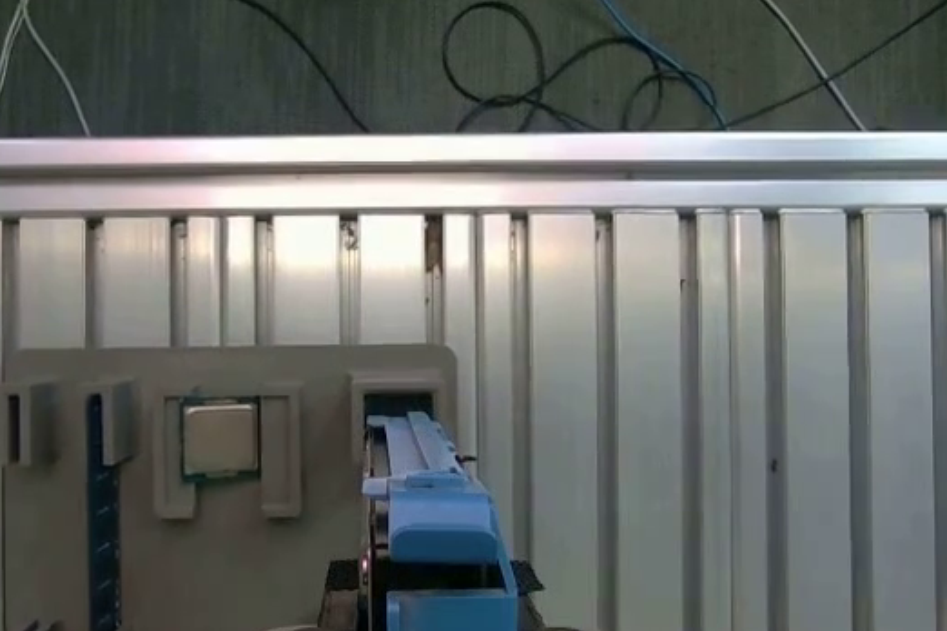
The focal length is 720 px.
Tracing a straight line with your finger from the processor chip near (222, 441) toward the disk near (432, 528), do you move left or right? -> Right
After mirroring the image horizontally, which of the two has the smaller x coordinate, the processor chip near (222, 441) or the disk near (432, 528)? -> The disk
Moving at the same steady speed straight from the camera, which could the gripper reach last, the disk near (432, 528) or the processor chip near (222, 441)? -> The processor chip
